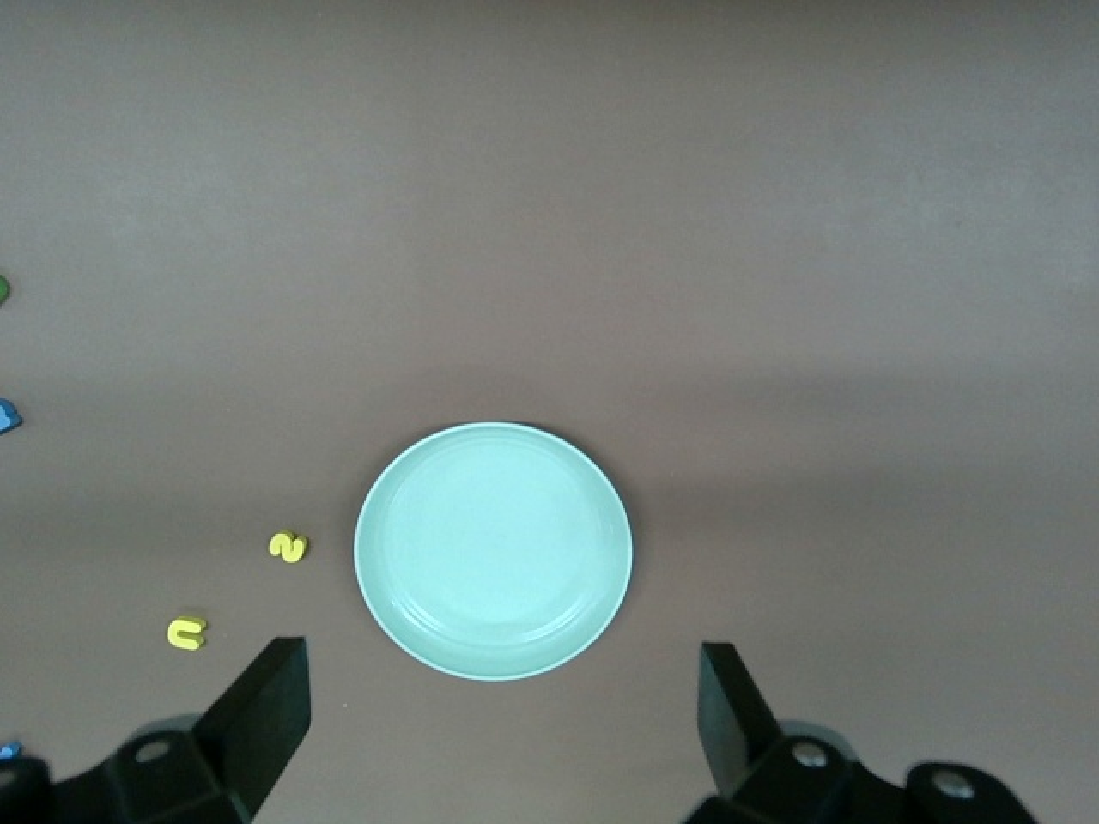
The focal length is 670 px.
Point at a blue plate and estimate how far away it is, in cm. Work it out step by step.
Position in the image: (493, 548)
Edges: (354, 551), (631, 551)
Size in pixels = 631 - 354 = 277 px
True size: about 19.8 cm
Distance from the camera = focal length * true size / size in pixels = 670 * 19.8 / 277 = 47.9 cm
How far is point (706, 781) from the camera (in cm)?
54.7
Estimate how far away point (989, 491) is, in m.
0.500
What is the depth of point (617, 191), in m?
0.450
